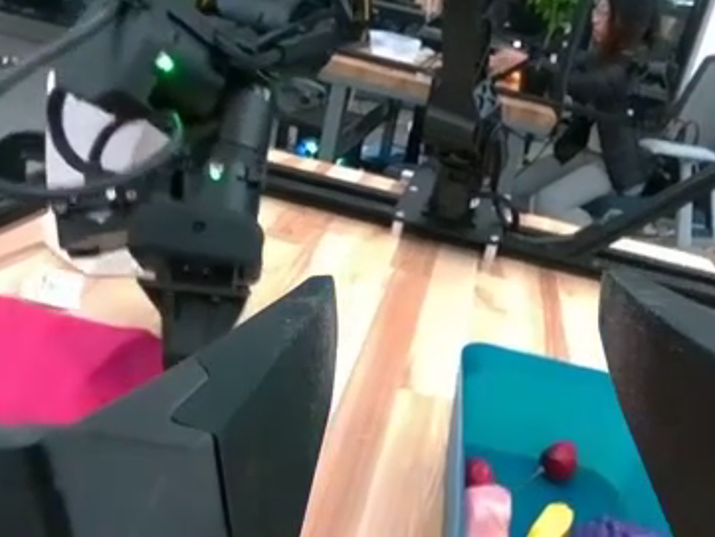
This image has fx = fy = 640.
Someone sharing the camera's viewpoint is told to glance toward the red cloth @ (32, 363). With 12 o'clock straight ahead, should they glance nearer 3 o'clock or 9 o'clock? 9 o'clock
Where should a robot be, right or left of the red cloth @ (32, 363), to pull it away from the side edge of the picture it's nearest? right
